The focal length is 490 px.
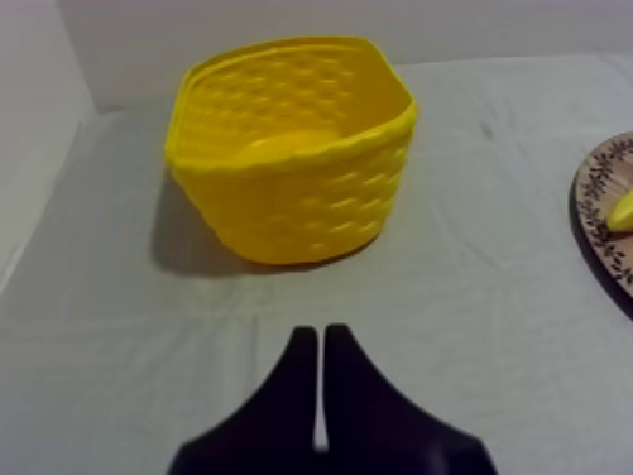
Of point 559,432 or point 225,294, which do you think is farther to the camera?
point 225,294

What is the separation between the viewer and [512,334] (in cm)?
32.2

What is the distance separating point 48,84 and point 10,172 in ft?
0.535

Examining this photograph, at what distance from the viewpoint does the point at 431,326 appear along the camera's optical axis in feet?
1.110

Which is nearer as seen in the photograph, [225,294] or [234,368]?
[234,368]

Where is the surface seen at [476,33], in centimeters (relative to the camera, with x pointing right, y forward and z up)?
(23.3, 63.6, 29.5)

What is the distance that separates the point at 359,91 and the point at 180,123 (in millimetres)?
191

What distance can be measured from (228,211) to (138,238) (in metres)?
0.155

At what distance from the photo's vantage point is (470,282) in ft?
1.191

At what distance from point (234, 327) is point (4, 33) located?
0.447 meters

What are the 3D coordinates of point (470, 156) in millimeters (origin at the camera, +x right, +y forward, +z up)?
(159, 484, 84)

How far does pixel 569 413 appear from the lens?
0.269 m

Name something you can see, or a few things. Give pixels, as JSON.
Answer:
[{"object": "basket", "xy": [289, 143]}]

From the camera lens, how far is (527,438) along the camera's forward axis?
0.263 m

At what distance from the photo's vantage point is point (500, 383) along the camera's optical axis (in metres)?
0.296

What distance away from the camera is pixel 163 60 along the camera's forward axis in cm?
65.4

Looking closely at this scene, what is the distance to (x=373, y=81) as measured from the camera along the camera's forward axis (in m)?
0.453
